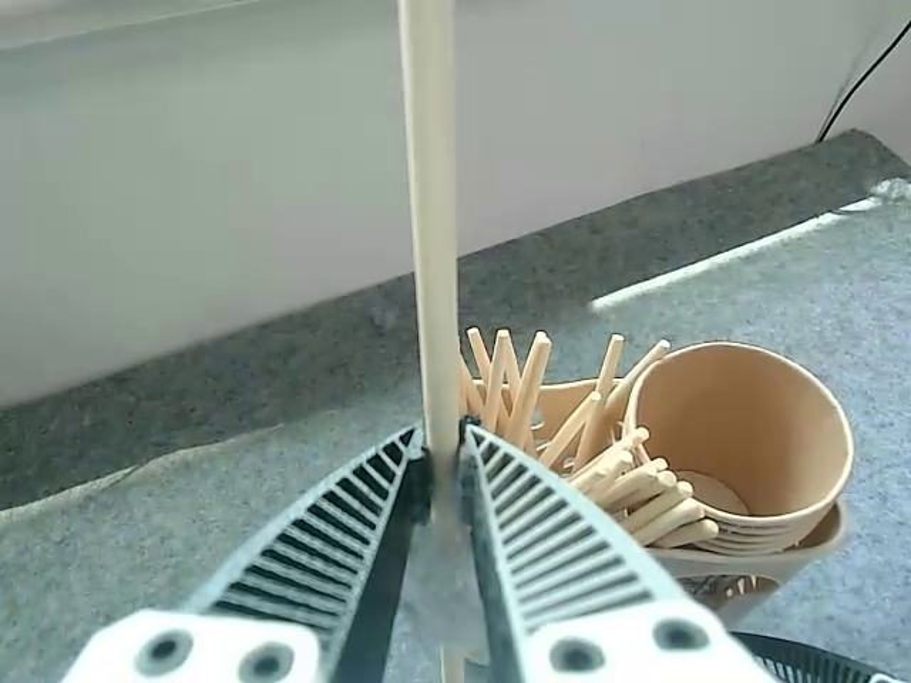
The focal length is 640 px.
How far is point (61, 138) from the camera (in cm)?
35.8
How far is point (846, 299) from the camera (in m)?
0.510
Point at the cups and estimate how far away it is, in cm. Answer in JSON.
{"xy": [748, 426], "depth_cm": 25.9}
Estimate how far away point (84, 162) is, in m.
0.373
